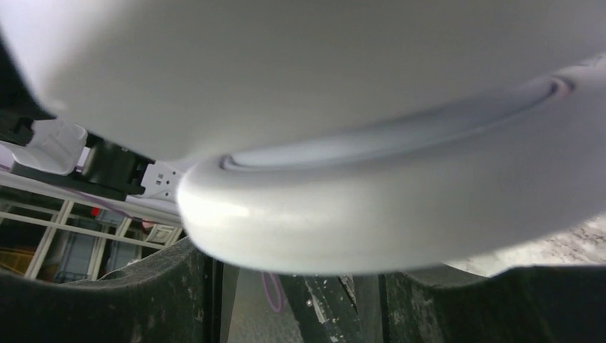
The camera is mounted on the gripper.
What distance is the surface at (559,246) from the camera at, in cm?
31
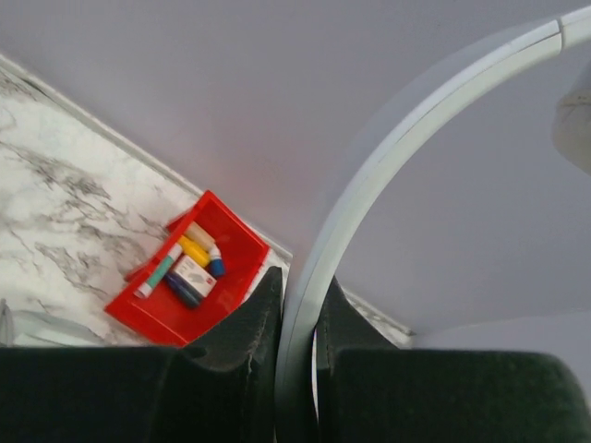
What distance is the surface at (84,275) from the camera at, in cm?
47
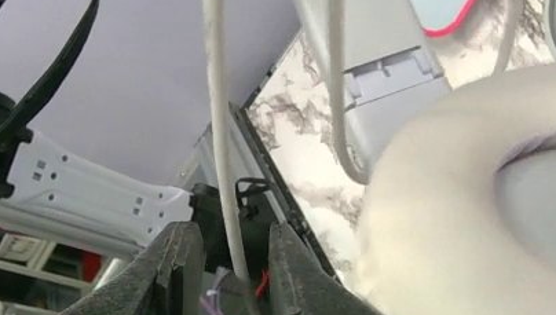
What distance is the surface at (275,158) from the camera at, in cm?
77
